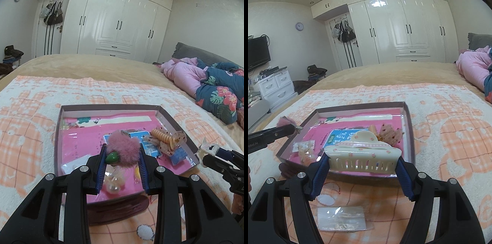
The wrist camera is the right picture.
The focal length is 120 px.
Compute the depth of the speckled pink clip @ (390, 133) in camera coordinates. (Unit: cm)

20.1

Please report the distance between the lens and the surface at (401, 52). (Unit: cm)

211.0

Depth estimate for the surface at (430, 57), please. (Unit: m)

1.972

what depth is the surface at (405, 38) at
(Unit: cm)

189.0

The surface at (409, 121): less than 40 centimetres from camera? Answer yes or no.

Yes

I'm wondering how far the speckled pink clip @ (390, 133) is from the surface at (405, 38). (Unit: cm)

257.7

